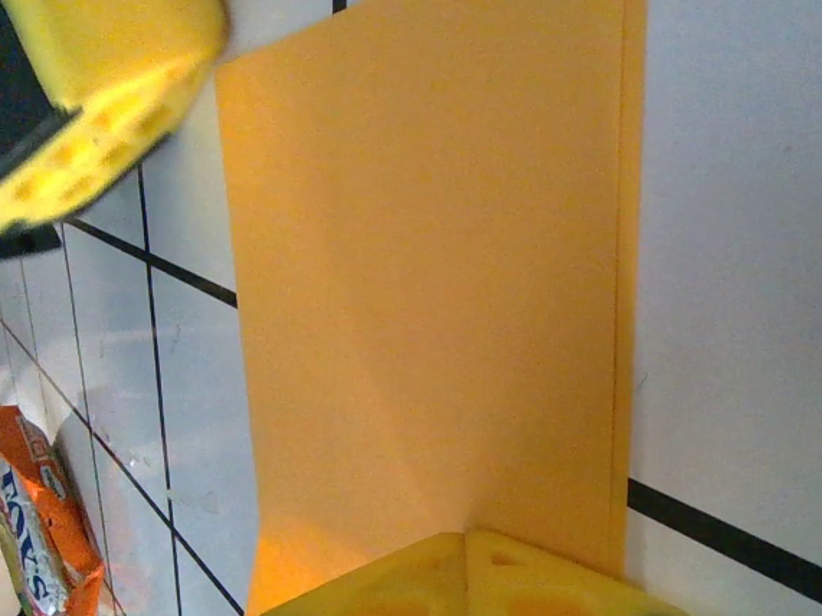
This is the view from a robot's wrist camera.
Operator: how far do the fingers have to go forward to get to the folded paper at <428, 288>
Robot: 1.4 cm
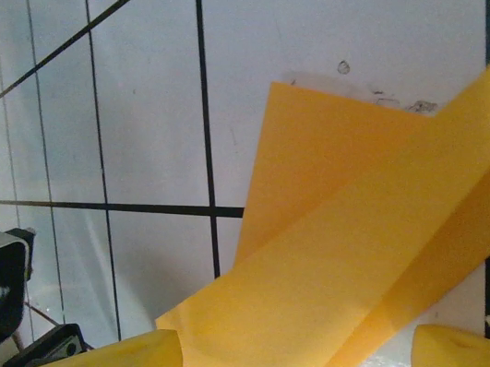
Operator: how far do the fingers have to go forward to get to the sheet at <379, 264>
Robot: 0.9 cm
